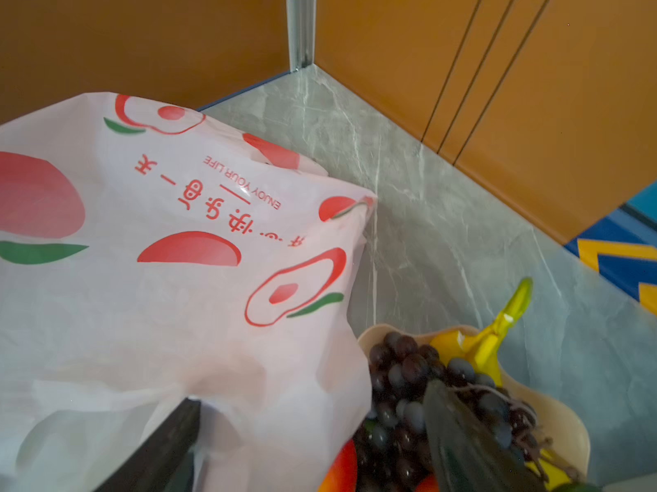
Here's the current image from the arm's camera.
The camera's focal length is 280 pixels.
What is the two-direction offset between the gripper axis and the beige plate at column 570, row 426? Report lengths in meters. 0.204 m right; 0.144 m down.
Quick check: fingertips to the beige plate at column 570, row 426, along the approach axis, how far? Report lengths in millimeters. 80 mm.
